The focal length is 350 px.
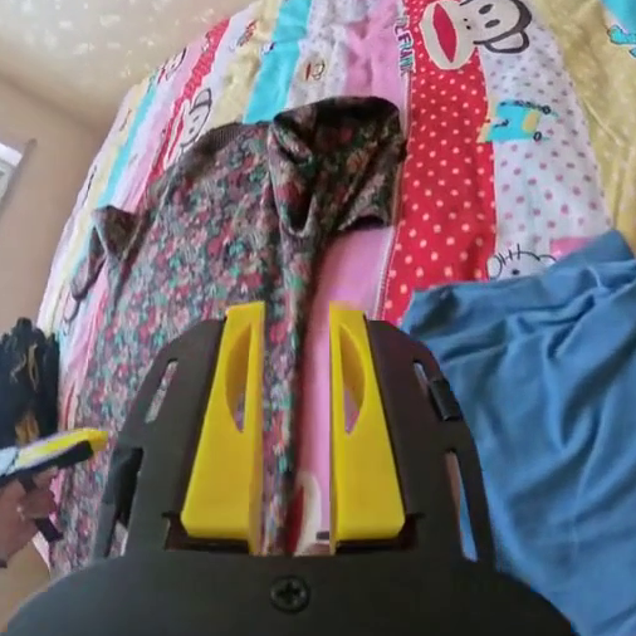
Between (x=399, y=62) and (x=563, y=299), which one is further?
(x=399, y=62)

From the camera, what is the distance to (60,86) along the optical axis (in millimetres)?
1151

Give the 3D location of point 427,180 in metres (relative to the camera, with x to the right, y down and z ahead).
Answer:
(0.126, -0.154, 0.369)

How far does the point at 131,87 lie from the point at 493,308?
5.554ft

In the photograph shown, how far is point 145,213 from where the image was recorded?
679mm

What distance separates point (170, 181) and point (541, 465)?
28.39 inches

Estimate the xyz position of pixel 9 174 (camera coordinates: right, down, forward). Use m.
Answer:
(-1.457, -0.699, 1.169)

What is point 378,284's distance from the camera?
14.25 inches

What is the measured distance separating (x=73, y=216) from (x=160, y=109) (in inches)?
21.29

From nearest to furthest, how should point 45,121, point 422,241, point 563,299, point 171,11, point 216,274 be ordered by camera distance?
point 563,299 < point 422,241 < point 216,274 < point 171,11 < point 45,121

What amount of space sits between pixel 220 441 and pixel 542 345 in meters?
0.26

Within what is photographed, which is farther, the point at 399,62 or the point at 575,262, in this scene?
the point at 399,62

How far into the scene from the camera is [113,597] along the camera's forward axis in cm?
3.8

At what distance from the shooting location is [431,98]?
15.85 inches

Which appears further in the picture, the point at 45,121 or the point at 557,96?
the point at 45,121

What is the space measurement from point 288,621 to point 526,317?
277mm

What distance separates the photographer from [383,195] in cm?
38.1

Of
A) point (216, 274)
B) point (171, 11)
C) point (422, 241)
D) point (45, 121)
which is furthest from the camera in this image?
point (45, 121)

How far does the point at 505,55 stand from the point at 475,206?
0.24m

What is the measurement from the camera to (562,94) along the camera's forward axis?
0.29 meters

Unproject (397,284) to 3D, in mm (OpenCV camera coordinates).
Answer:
(81, -33, 349)

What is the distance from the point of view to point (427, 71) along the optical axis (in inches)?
16.44

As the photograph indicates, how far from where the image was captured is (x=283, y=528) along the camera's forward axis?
1.089 ft
